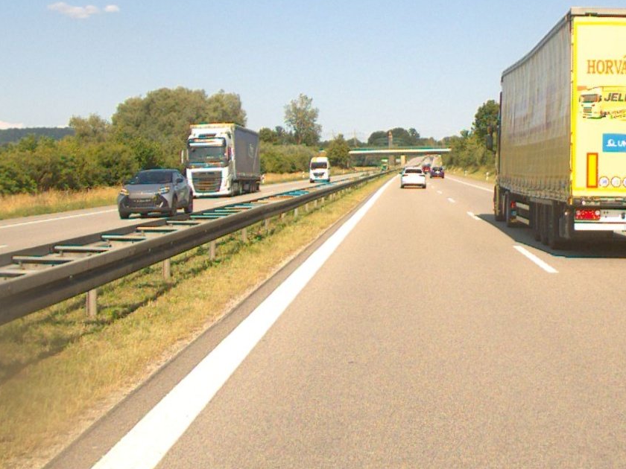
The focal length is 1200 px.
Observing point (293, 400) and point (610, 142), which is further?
point (610, 142)

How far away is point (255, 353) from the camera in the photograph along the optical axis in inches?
398

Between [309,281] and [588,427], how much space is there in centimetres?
941

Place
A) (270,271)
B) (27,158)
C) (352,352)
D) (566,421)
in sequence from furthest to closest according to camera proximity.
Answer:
(27,158) → (270,271) → (352,352) → (566,421)

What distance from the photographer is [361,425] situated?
7220 millimetres

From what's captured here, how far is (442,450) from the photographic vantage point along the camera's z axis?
6557mm

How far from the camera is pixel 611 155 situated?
18.5 m

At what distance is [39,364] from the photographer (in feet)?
31.1

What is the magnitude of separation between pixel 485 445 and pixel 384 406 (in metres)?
1.14

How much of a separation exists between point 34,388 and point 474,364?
3298 millimetres

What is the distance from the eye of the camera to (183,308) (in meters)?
12.9

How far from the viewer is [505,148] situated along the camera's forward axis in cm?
3223

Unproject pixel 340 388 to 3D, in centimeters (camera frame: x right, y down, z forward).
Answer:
(20, 102, 848)

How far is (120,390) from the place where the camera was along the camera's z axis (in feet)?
27.8

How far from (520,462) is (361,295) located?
26.9ft

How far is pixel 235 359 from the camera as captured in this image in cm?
978

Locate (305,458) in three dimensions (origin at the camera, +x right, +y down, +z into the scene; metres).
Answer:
(-0.04, 1.15, 6.57)

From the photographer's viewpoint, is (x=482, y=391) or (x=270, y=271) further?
(x=270, y=271)

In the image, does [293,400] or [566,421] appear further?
[293,400]

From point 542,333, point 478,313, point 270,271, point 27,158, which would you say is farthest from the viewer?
point 27,158

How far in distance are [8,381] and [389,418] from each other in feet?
9.68

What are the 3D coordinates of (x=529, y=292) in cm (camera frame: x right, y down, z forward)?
(266, 69, 1471)

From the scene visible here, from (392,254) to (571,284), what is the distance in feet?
18.5
